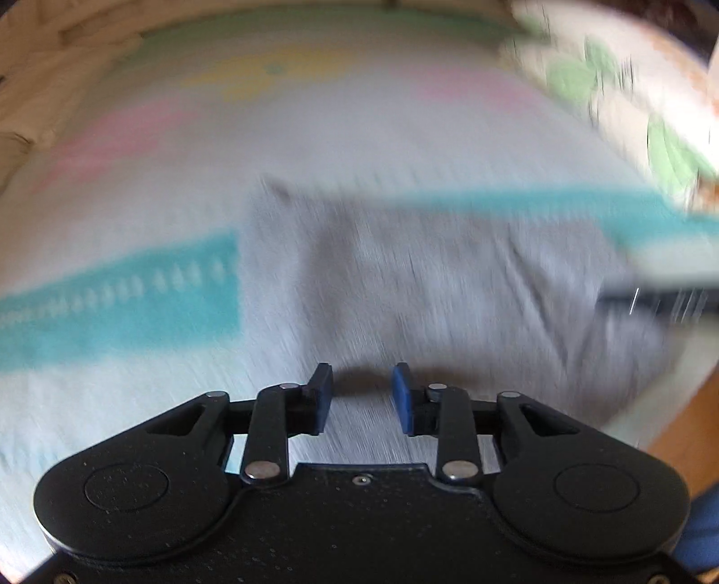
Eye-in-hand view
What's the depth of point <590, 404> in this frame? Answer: 0.175 meters
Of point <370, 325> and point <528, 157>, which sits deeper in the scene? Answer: point <528, 157>
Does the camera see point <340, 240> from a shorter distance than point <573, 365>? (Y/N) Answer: N
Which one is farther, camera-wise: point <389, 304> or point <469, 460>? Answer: point <389, 304>
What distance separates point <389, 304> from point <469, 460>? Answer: 0.151 meters
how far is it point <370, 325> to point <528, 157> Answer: 0.294 meters
